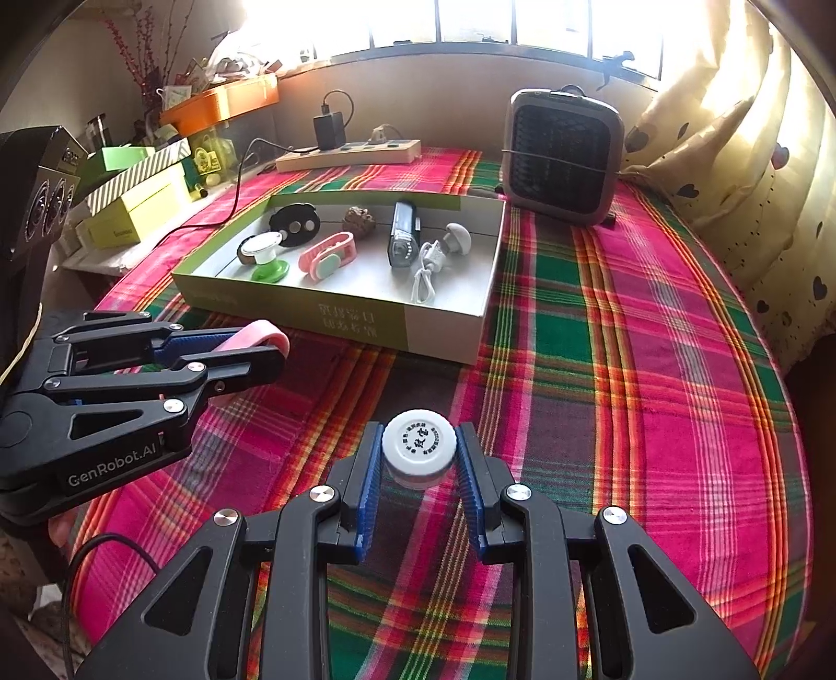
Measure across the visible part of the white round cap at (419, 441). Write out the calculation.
Real span ≈ 2.9 cm
Endpoints: (419, 409), (419, 488)
Span in the image = 488 − 409 = 79 px
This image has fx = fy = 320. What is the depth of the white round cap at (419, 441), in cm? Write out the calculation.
Depth = focal length × real span ÷ span in the image = 320 × 2.9 ÷ 79 = 11.7 cm
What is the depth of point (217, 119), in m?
0.41
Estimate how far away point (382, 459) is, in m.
0.11
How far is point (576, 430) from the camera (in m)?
0.14
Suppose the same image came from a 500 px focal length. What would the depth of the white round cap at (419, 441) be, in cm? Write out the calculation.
Depth = focal length × real span ÷ span in the image = 500 × 2.9 ÷ 79 = 18.4 cm
